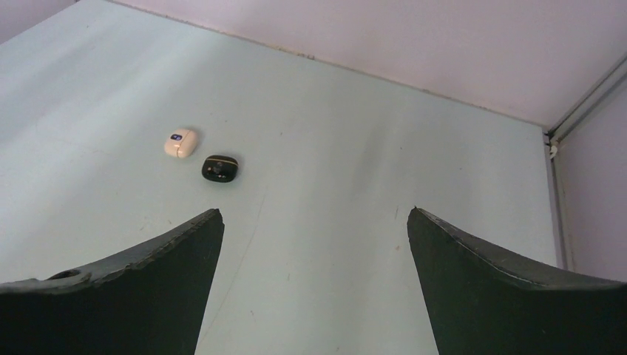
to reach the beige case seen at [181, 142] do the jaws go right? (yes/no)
no
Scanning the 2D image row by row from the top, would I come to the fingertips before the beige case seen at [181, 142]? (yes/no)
no
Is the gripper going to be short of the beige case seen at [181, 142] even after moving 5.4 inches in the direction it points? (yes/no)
yes
